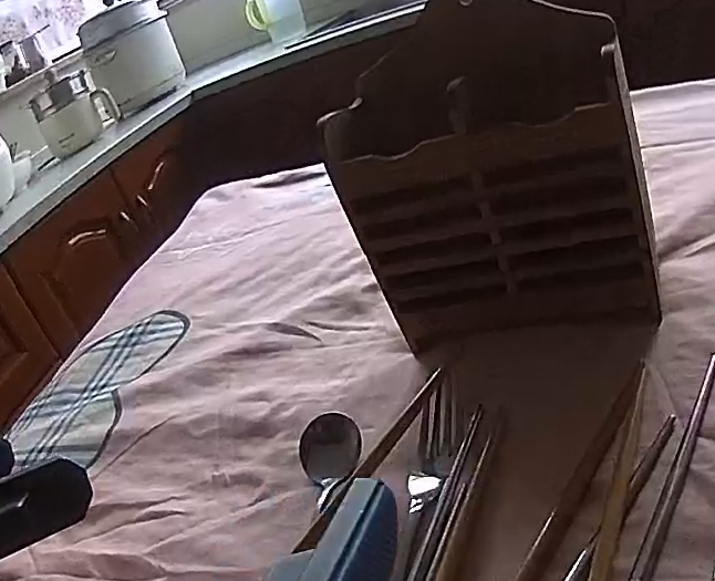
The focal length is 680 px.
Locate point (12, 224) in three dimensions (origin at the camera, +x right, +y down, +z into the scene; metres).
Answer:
(-0.663, -0.125, 1.168)

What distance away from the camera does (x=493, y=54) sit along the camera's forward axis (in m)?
0.33

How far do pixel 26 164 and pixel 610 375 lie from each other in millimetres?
1562

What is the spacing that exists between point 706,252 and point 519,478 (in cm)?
17.8

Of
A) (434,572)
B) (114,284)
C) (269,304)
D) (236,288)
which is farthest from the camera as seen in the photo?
(114,284)

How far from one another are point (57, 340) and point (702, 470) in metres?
1.24

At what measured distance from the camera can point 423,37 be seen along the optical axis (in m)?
0.34

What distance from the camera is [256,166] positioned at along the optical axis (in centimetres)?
170.8

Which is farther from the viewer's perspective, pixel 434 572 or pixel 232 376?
pixel 232 376

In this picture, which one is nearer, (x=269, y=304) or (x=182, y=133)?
(x=269, y=304)

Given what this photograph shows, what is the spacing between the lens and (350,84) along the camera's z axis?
1498mm

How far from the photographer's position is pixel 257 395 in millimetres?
398

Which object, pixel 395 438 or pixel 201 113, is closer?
pixel 395 438

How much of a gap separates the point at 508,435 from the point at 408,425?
4.4cm

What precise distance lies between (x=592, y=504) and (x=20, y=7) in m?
2.33

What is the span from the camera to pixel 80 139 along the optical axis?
5.264 feet

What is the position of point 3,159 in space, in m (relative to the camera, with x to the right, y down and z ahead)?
(-0.789, -0.277, 1.326)

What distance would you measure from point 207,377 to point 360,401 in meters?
0.13

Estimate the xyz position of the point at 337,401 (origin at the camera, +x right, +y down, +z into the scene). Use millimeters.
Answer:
(-12, 58, 363)

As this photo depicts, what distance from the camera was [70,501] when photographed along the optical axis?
174 millimetres

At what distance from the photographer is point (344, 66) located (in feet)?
4.86

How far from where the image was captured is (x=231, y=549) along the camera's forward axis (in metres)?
0.30

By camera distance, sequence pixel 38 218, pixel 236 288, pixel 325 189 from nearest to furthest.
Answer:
pixel 236 288 → pixel 325 189 → pixel 38 218
